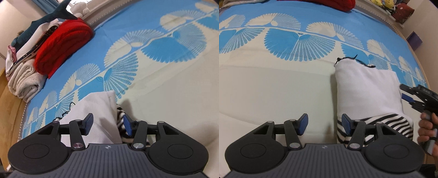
1. Check if the point at x=93, y=87 is closer to camera than the red blanket seen at x=61, y=45.
[A] No
[B] Yes
[B] Yes
2. How much greater is the camera distance to the point at x=166, y=46 than to the point at x=79, y=122?
[A] 6 cm
[B] 17 cm
[C] 10 cm
[B] 17 cm
3. Am I right that the point at x=108, y=62 is closer to the camera than the point at x=36, y=53, or not?
[A] No
[B] Yes
[B] Yes
4. the depth at the point at x=126, y=14?
[A] 59 cm
[B] 40 cm
[C] 28 cm
[A] 59 cm
